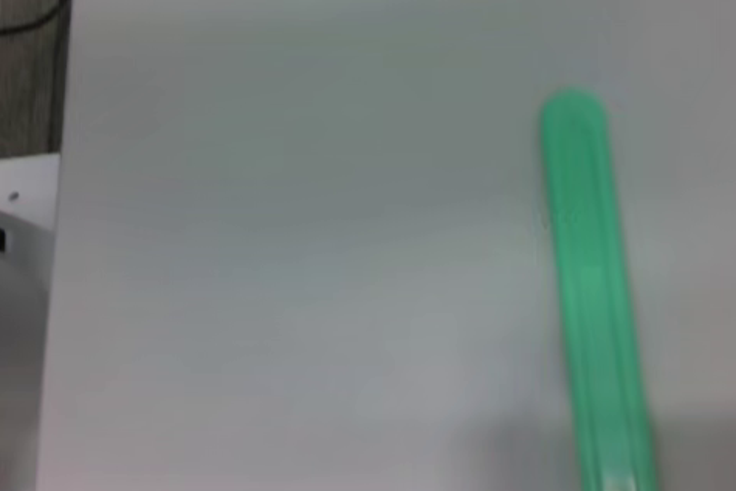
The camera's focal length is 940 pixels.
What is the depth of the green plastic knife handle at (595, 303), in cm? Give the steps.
Physical size ~ 1.5 cm
Endpoints: (562, 307), (629, 300)
Apparent size = sqrt((629 - 562)**2 + (307 - 300)**2) = 67 px
Depth = focal length * physical size / apparent size = 940 * 1.5 / 67 = 21.0 cm
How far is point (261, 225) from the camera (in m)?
0.236
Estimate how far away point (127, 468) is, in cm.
22.3
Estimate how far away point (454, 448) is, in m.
0.209
